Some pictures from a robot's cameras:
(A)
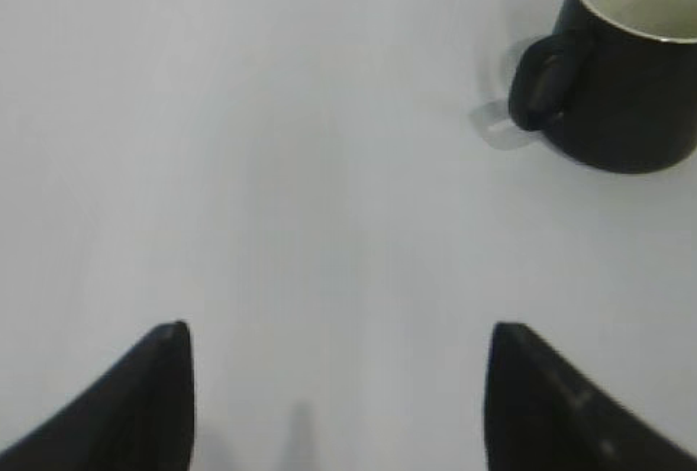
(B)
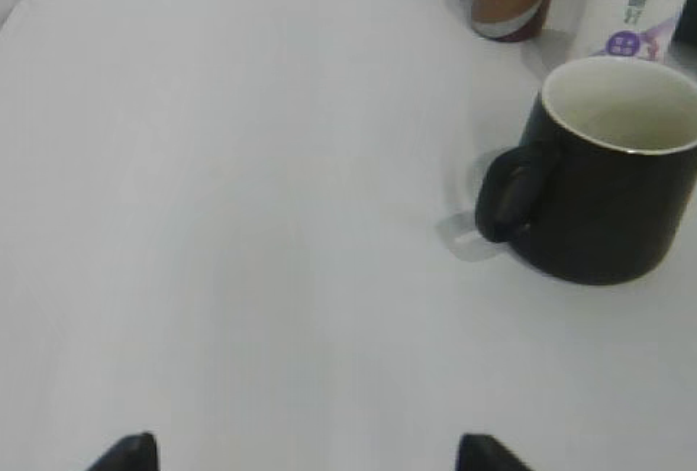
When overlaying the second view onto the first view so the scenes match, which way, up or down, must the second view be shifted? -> up
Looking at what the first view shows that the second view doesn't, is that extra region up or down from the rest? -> down
